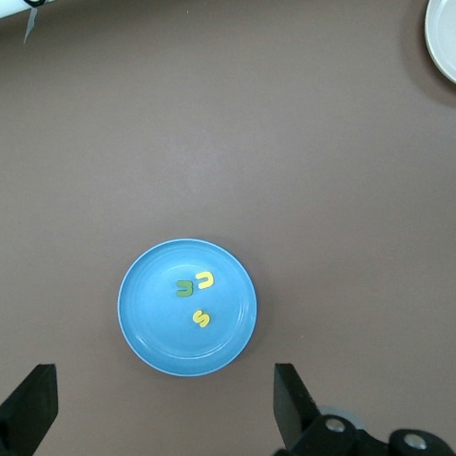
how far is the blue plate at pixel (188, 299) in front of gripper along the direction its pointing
The blue plate lies ahead of the gripper tips, along the gripper axis, by 14.6 inches.
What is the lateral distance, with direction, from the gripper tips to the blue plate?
Laterally, the blue plate lies away from the gripper tips by 0.3 inches to the right.
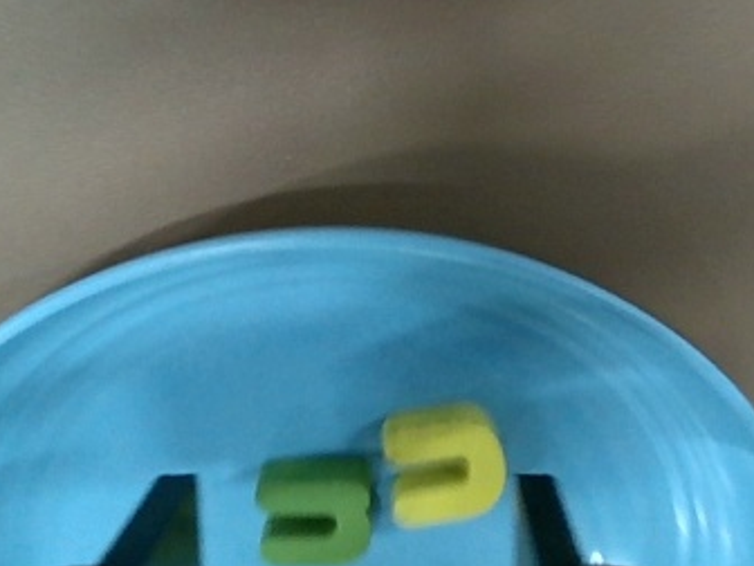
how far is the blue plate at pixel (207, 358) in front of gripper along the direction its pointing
The blue plate lies ahead of the gripper tips, along the gripper axis, by 0.3 inches.
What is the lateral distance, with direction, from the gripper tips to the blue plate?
Laterally, the blue plate lies away from the gripper tips by 1.2 inches to the left.
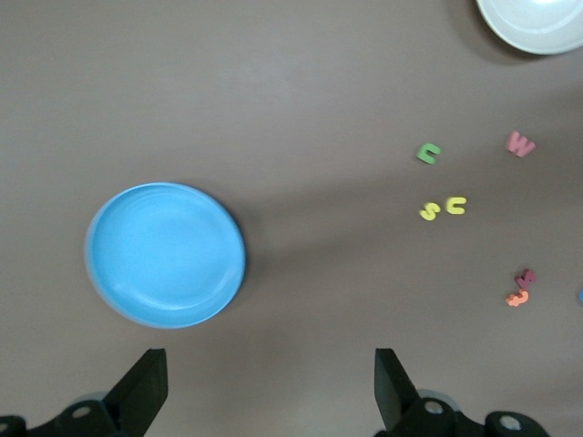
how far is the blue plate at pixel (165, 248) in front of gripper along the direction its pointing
The blue plate lies ahead of the gripper tips, along the gripper axis, by 12.1 inches.
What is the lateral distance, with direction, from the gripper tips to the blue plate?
Laterally, the blue plate lies away from the gripper tips by 6.4 inches to the left.
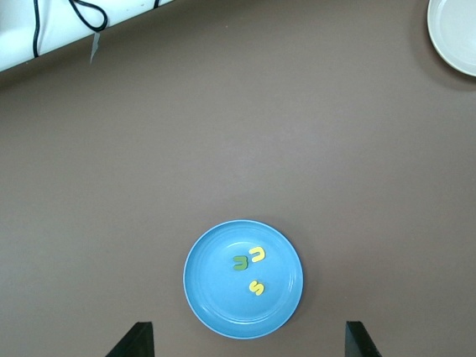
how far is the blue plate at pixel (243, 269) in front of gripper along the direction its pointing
The blue plate lies ahead of the gripper tips, along the gripper axis, by 15.0 inches.
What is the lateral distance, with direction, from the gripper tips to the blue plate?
Laterally, the blue plate lies away from the gripper tips by 1.4 inches to the left.
